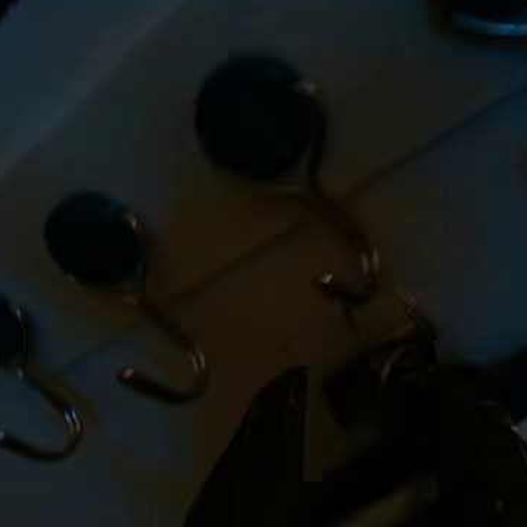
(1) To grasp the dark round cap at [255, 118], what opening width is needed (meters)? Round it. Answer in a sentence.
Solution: To grasp the dark round cap at [255, 118], the gripper must open about 0.02 meters.
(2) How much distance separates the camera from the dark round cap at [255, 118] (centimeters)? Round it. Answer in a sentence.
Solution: Relative to the camera, the dark round cap at [255, 118] sits at a depth of 9 centimeters.
